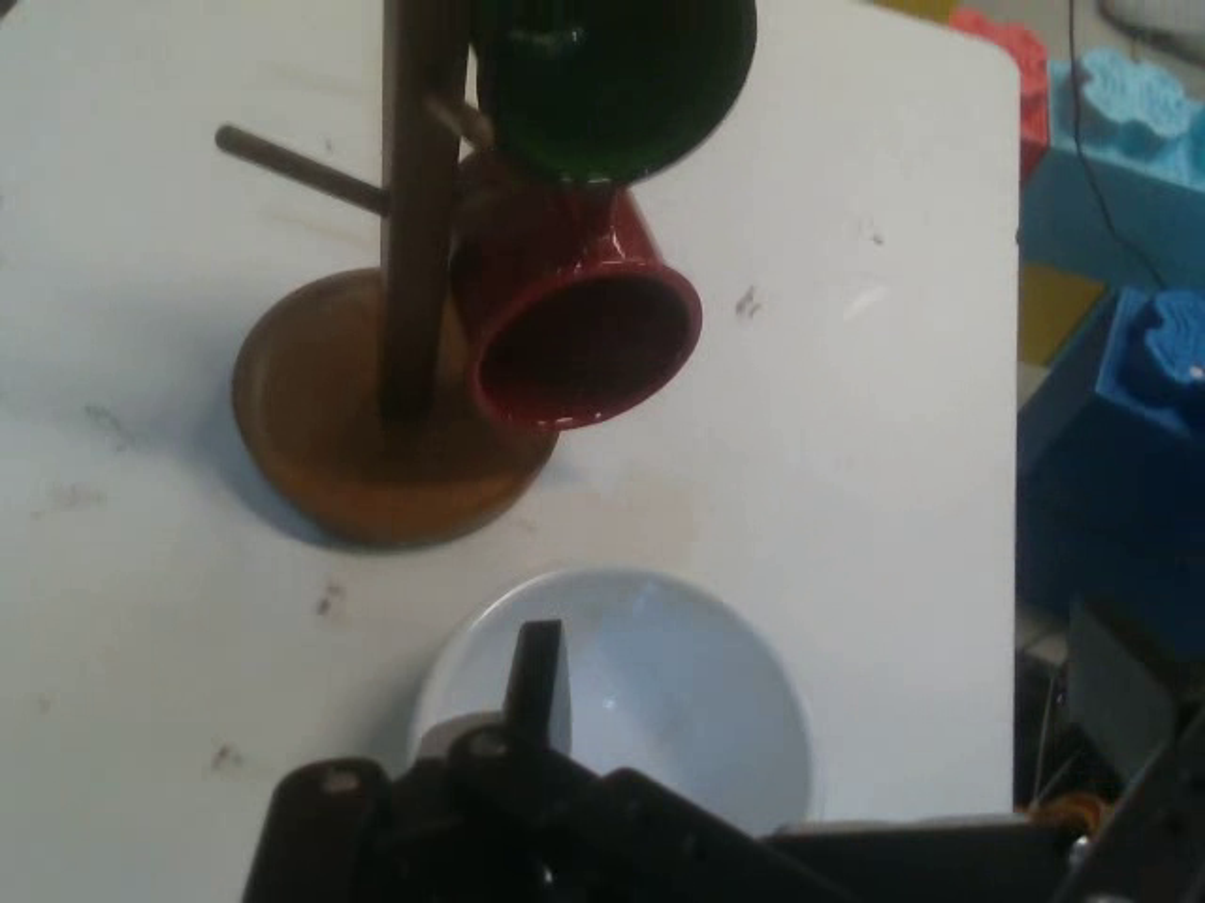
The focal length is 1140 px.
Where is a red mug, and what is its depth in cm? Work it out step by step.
Location: (578, 320)
Edge pixels: (461, 318), (690, 282)
Apparent span = √((690 - 461)² + (318 - 282)²) = 232 px
Actual span ≈ 8.8 cm
Depth = focal length · actual span / apparent span = 1140 · 8.8 / 232 = 43.2 cm
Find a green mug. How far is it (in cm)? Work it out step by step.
Location: (595, 89)
Edge pixels: (479, 92), (740, 92)
Apparent span = 740 - 479 = 261 px
Actual span ≈ 8.3 cm
Depth = focal length · actual span / apparent span = 1140 · 8.3 / 261 = 36.3 cm
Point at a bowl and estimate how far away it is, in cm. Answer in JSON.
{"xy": [684, 697], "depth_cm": 43.8}
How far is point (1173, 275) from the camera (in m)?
1.223
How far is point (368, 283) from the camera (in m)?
0.541
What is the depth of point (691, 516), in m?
0.529
